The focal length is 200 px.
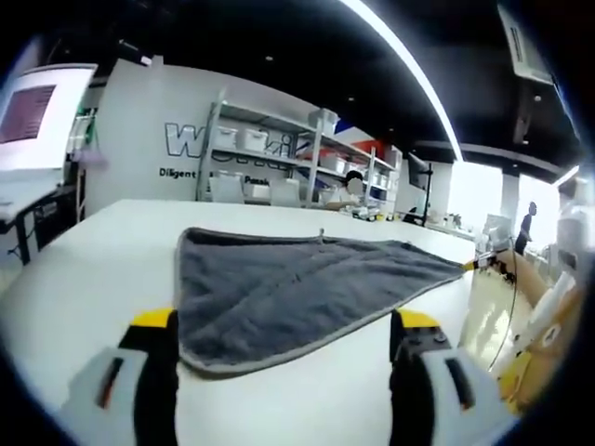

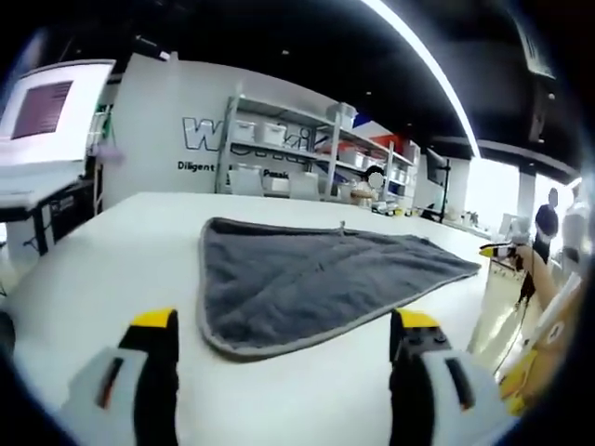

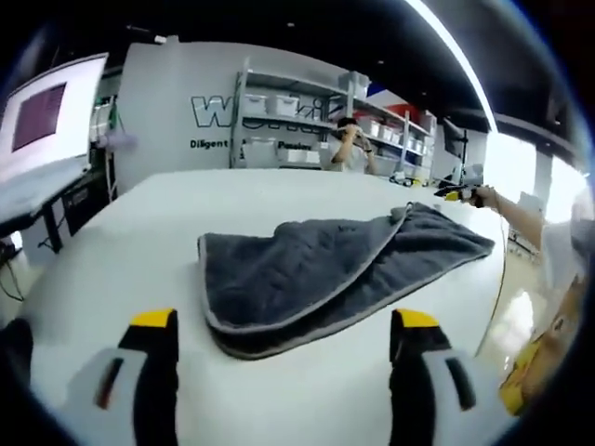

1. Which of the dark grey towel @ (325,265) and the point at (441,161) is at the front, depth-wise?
The dark grey towel @ (325,265).
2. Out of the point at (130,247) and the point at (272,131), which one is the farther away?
The point at (272,131).
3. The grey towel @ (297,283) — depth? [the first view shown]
Approximately 0.28 m.
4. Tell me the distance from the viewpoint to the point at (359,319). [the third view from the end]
Approximately 0.21 m.
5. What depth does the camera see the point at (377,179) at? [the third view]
Approximately 1.22 m.
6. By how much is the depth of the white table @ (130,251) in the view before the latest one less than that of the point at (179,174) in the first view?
2.04 m.
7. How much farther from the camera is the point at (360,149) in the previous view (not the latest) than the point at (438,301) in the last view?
3.67 m.
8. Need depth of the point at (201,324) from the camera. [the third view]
Approximately 0.14 m.
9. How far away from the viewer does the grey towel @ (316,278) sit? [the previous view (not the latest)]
Approximately 0.26 m.
